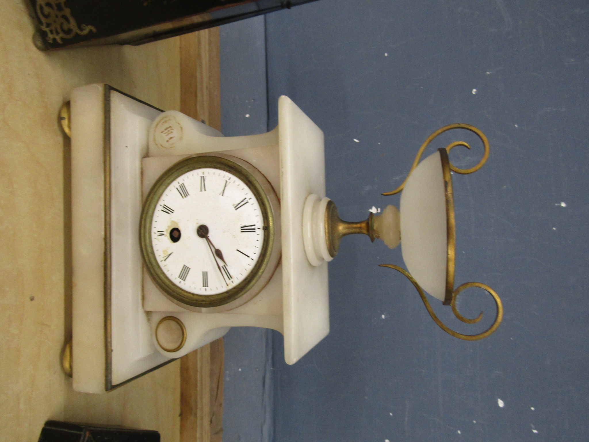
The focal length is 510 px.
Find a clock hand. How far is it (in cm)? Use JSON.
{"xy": [205, 235], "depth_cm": 35.1}
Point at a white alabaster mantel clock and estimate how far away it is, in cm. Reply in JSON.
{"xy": [221, 234], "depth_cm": 35.1}
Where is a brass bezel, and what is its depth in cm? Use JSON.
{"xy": [267, 246], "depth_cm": 34.8}
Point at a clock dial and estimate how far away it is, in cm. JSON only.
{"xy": [211, 231], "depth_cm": 35.2}
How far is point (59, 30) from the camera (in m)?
0.353
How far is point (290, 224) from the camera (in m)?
0.340
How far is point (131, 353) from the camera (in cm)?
37.9
